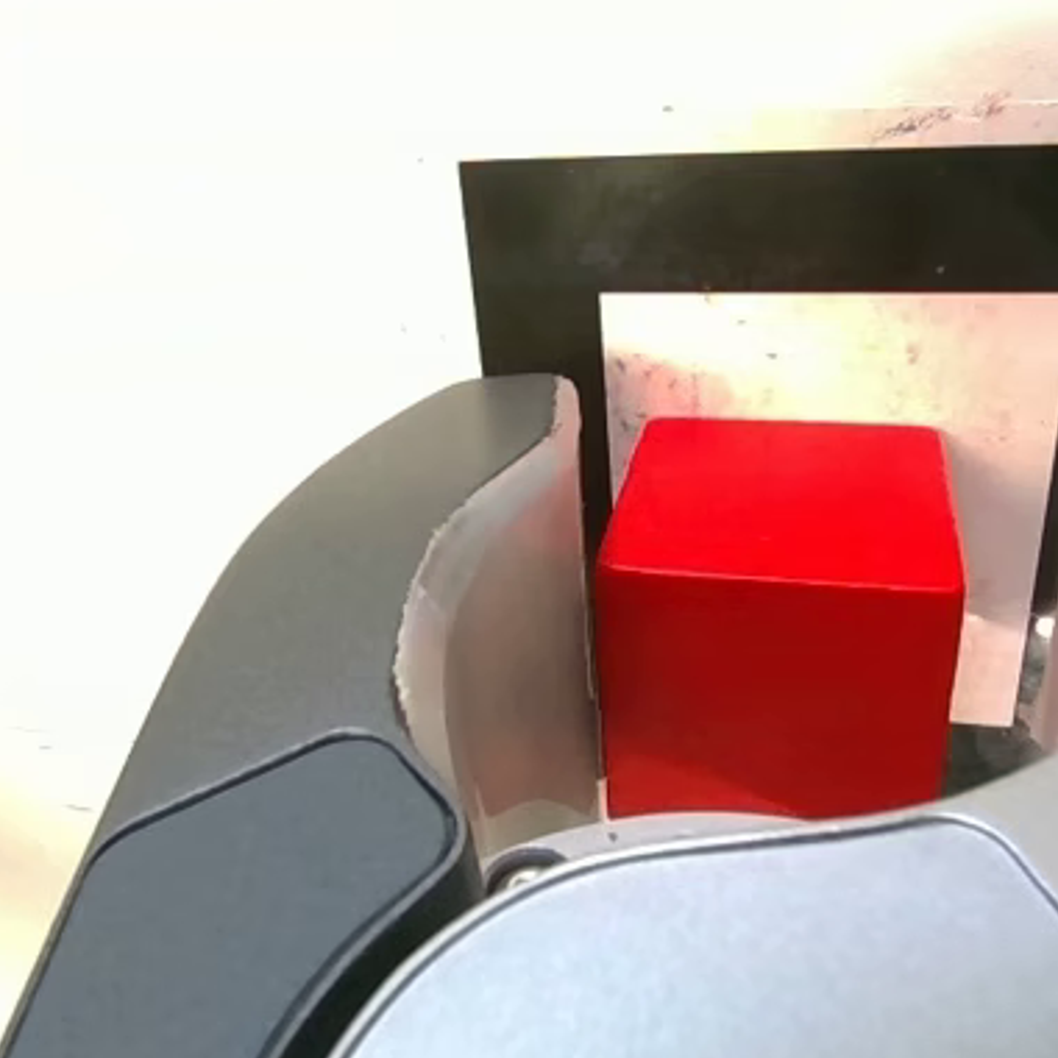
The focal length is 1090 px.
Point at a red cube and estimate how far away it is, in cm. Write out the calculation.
Location: (780, 563)
Endpoints: (596, 615), (961, 621)
Size in pixels = √((961 - 596)² + (621 - 615)²) = 365 px
Real size ≈ 4.0 cm
Depth = focal length × real size / size in pixels = 1090 × 4.0 / 365 = 11.9 cm
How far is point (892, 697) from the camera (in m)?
0.122
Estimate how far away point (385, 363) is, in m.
0.161
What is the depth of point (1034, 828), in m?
0.061
